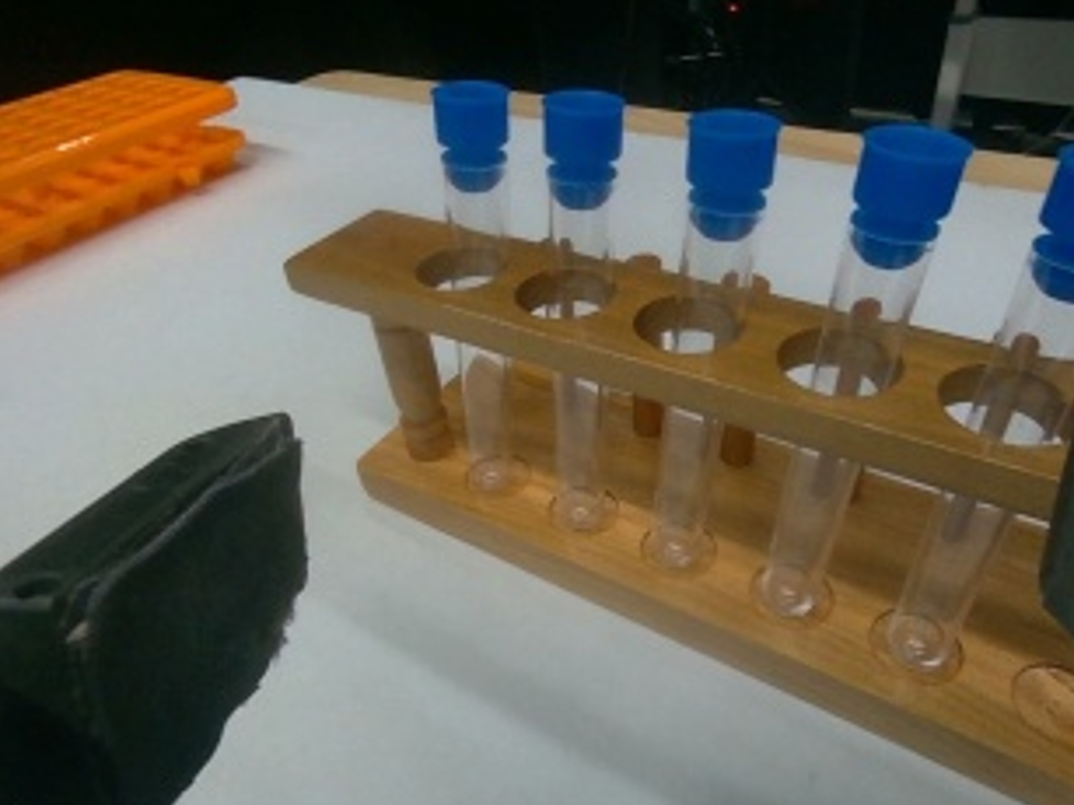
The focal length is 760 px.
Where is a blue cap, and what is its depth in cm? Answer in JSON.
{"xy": [467, 99], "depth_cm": 15.3}
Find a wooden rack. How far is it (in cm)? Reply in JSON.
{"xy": [1030, 722], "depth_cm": 15.4}
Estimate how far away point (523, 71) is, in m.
1.615
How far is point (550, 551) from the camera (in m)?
0.203
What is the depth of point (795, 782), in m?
0.165
